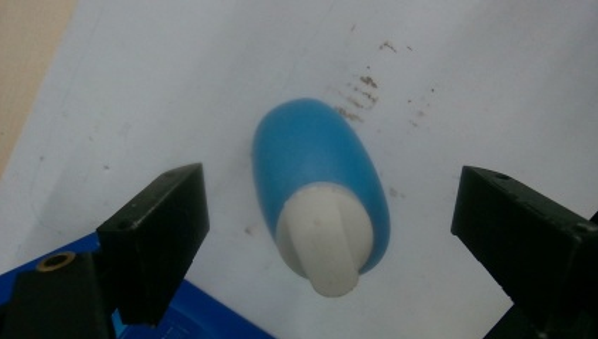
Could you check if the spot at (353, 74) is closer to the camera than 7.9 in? no
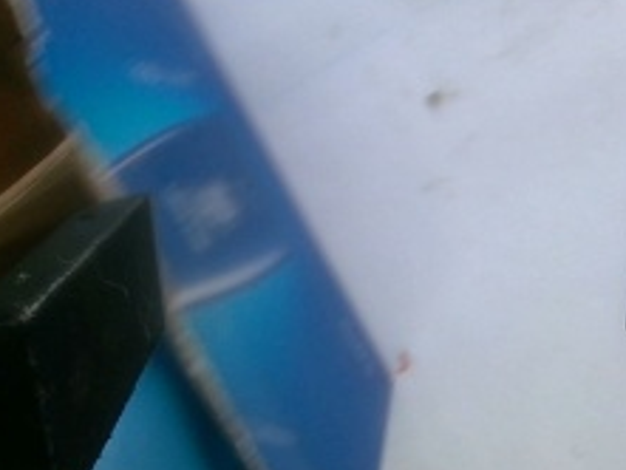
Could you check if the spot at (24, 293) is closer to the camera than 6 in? yes
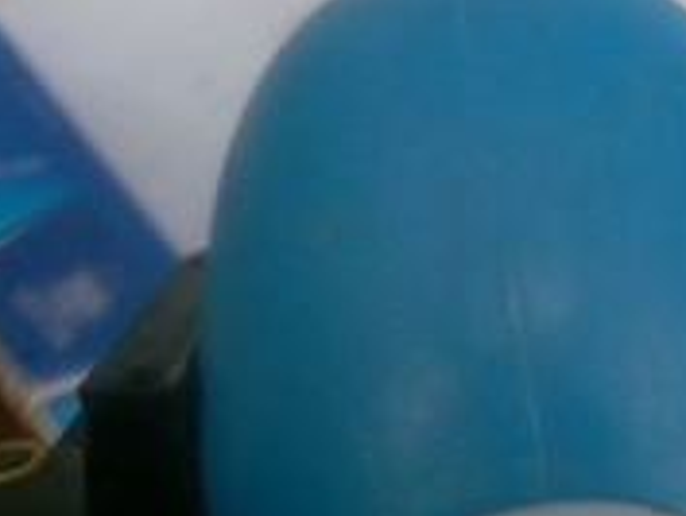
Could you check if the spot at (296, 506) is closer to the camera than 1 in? no
